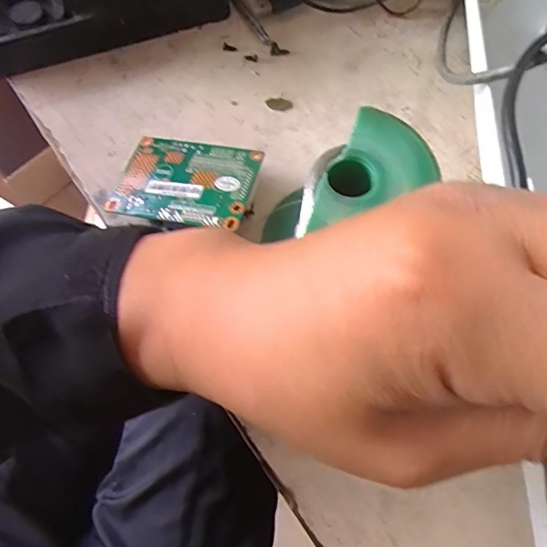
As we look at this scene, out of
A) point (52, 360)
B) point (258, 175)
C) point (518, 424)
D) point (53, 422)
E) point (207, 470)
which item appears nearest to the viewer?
point (518, 424)

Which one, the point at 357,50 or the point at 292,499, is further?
the point at 357,50

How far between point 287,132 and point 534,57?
0.422 ft

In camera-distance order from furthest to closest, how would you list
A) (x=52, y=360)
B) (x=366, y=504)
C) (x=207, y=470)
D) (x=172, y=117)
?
1. (x=207, y=470)
2. (x=172, y=117)
3. (x=366, y=504)
4. (x=52, y=360)

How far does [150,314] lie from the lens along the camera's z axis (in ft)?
0.447

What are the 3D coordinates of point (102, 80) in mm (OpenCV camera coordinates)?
(-99, -112, 278)

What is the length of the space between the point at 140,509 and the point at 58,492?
0.095 meters

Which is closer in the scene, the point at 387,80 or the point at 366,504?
the point at 366,504

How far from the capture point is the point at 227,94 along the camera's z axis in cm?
27.6

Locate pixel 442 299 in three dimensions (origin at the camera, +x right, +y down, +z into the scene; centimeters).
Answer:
(3.0, 0.4, 8.3)

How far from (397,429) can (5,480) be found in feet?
1.336

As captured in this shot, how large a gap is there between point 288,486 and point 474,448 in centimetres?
12.4

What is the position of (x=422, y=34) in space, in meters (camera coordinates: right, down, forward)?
(0.094, -0.150, 0.296)

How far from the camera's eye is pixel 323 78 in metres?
0.283

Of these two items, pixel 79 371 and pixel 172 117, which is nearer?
pixel 79 371

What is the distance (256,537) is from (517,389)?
35.7cm

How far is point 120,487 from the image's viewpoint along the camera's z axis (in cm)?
40.6

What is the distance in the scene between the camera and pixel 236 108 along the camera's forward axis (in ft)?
0.903

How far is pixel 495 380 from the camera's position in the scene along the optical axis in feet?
0.278

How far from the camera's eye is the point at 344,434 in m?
0.103

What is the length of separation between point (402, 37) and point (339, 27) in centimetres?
4.0

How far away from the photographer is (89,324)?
0.133 meters

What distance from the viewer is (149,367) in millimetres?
135
